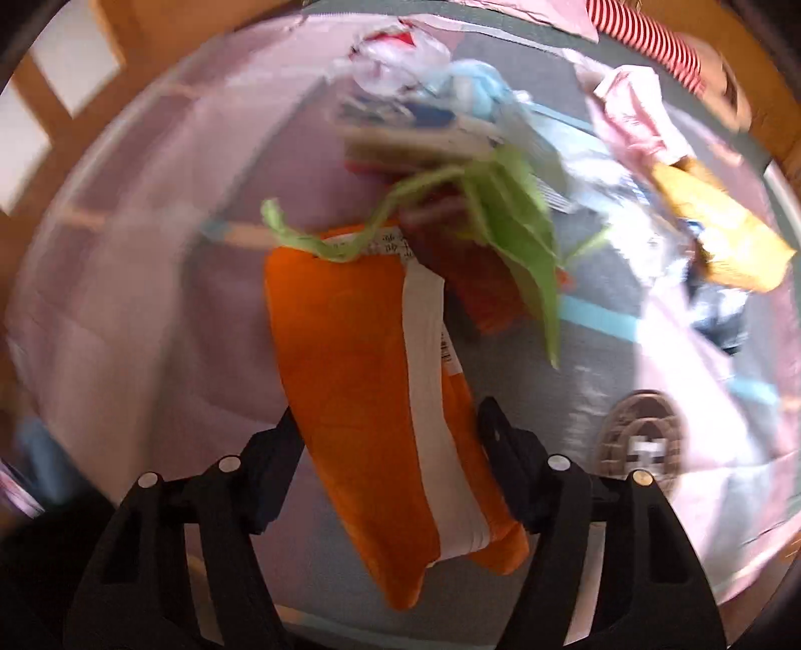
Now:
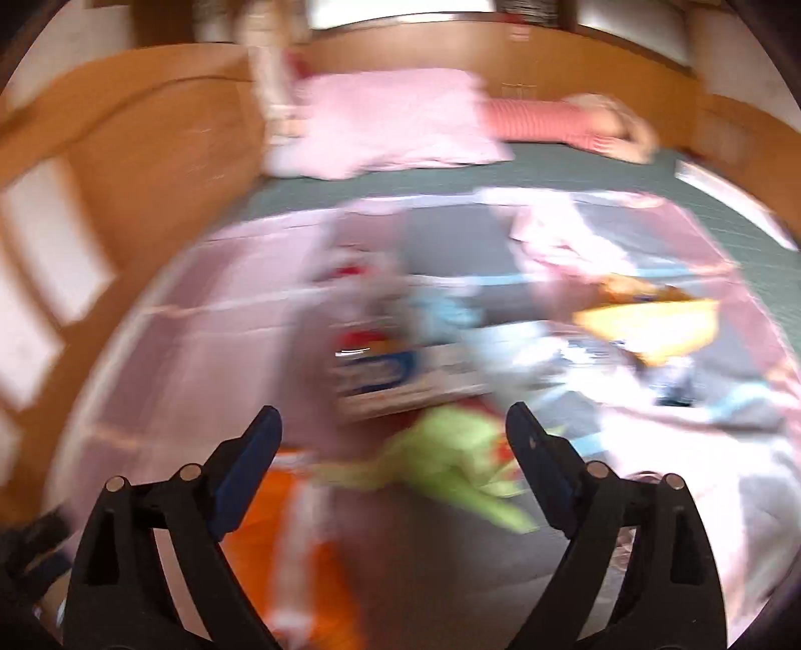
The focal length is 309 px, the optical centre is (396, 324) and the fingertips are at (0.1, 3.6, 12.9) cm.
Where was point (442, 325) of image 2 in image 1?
[490, 99]
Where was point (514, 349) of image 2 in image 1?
[571, 152]
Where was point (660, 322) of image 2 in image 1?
[740, 234]
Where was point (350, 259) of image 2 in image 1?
[396, 27]
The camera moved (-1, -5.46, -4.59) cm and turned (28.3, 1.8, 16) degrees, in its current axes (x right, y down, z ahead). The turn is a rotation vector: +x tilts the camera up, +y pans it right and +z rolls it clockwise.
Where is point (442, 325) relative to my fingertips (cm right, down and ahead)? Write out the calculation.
Same point in image 1: (490, 99)
Lens distortion: too large to triangulate
Depth by eye ≈ 21.9 cm
Right of the camera = (x − centre x) × depth ÷ focal length = (442 − 396) × 21.9 ÷ 309 = 3.3 cm
Down from the camera = (y − centre y) × depth ÷ focal length = (325 − 324) × 21.9 ÷ 309 = 0.1 cm
From the fingertips = (right, down, depth) − fingertips = (3.3, 0.1, 21.9) − (0.1, 3.6, 12.9) = (3.2, -3.5, 9.0) cm
Between the fingers? no
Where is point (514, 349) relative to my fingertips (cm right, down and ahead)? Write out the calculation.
Same point in image 1: (571, 152)
Lens distortion: too large to triangulate
Depth by eye ≈ 19.2 cm
Right of the camera ≈ 7.8 cm
Down from the camera ≈ 1.6 cm
From the fingertips = (right, down, depth) − fingertips = (7.8, 1.6, 19.2) − (0.1, 3.6, 12.9) = (7.7, -2.0, 6.3) cm
Between the fingers? no
